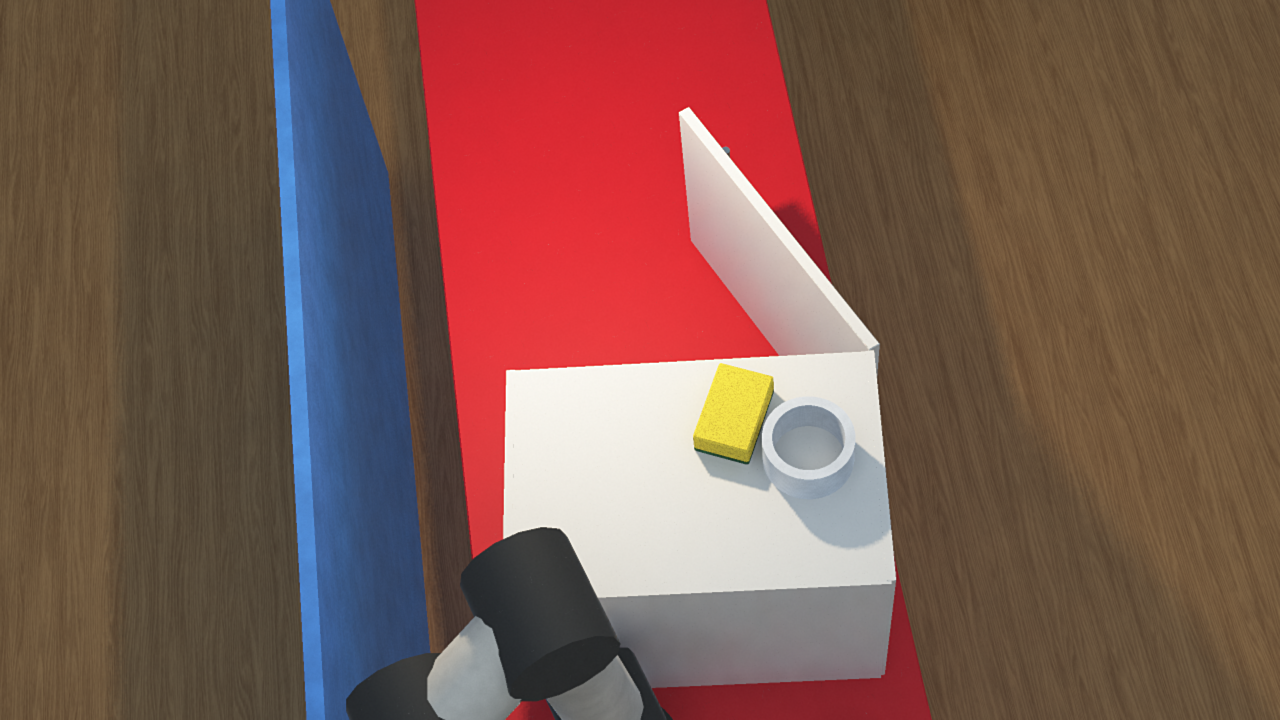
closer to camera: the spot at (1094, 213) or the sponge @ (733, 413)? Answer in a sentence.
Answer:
The spot at (1094, 213) and the sponge @ (733, 413) differ in depth, and the closer of them is the sponge @ (733, 413).
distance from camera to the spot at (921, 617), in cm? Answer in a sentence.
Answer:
The camera sees the spot at (921, 617) at a depth of 285 cm.
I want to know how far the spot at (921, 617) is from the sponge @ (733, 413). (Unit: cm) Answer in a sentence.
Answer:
The spot at (921, 617) and the sponge @ (733, 413) sit about 105 cm from each other.
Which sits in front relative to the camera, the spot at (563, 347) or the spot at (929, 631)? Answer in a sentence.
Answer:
In the comparison between the spot at (563, 347) and the spot at (929, 631), the closer to the camera is the spot at (563, 347).
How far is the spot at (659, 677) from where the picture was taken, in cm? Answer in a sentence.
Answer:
The distance between the lens and the spot at (659, 677) is 208 cm.
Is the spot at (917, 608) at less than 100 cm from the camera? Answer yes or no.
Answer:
No
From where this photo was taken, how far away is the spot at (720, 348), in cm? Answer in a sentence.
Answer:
By my estimate, the spot at (720, 348) is 233 cm from the camera.
